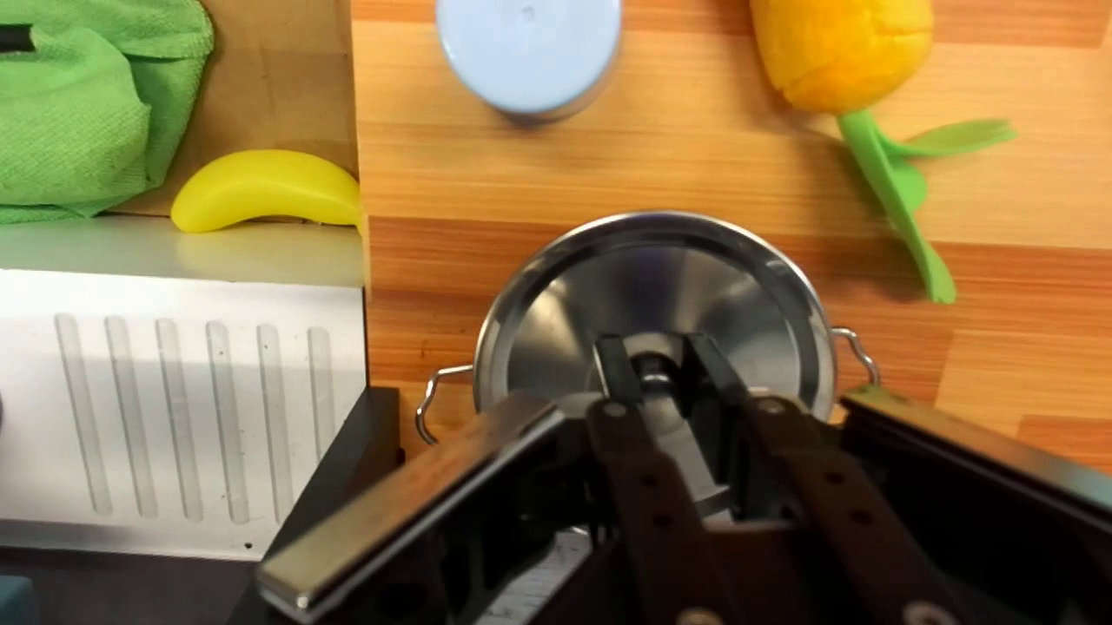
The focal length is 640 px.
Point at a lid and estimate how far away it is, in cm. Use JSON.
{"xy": [531, 49], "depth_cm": 13.2}
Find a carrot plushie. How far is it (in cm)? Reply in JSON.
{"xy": [843, 46], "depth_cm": 15.8}
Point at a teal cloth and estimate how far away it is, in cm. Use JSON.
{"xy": [98, 92], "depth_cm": 24.3}
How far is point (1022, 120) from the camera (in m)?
0.197
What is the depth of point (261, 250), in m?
0.264
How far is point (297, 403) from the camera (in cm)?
23.6
